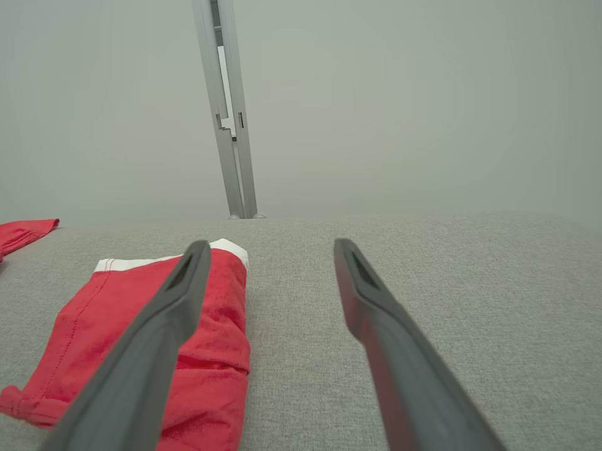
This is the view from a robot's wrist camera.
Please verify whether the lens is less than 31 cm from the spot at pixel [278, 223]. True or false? False.
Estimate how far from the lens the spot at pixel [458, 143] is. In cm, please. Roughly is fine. 73 cm.
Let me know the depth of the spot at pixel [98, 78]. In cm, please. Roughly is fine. 66 cm.
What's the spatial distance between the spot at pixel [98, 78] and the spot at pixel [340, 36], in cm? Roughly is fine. 55 cm.
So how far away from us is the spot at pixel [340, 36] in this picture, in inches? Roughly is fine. 25 in.
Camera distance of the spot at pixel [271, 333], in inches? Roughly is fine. 11 in.
